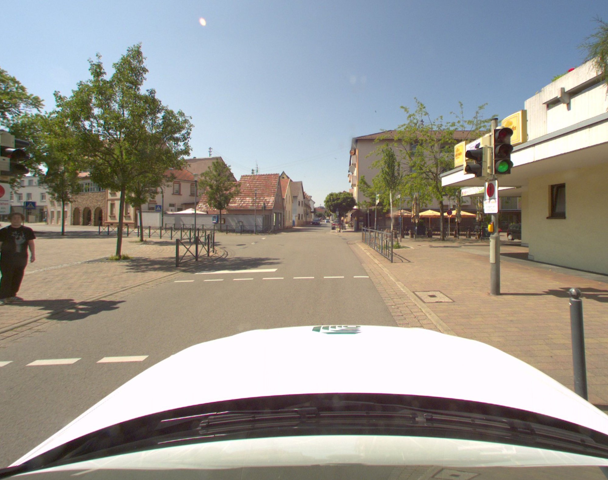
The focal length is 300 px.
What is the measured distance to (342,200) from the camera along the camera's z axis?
35.9 meters

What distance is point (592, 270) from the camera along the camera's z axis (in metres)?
6.90

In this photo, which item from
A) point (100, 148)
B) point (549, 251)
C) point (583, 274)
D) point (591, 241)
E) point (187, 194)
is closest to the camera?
point (583, 274)

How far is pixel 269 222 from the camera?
1419 inches

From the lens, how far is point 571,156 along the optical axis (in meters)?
5.82

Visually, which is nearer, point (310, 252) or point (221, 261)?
point (221, 261)

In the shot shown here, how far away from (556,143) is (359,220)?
3343cm

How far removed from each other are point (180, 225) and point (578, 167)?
3739 cm

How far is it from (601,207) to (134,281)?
11724mm

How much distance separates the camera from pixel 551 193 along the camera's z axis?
818cm

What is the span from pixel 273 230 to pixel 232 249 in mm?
20310

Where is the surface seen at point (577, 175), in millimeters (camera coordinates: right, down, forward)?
(7369, -1680, 7160)

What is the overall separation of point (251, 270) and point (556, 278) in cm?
771

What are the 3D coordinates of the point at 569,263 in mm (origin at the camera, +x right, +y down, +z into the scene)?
(7368, 647, 7604)

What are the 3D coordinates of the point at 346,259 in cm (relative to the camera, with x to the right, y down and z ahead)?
(158, 70, 1085)

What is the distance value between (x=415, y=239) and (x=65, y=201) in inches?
1124

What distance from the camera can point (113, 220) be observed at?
44.3 m

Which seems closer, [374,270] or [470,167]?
[470,167]

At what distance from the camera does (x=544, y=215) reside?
8423 mm

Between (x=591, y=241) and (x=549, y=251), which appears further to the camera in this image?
(x=549, y=251)

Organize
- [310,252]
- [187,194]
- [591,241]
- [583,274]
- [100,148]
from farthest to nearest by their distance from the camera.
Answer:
[187,194] > [310,252] > [100,148] > [591,241] > [583,274]

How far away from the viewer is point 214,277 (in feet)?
27.4

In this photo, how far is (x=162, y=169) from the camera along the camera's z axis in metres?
12.9
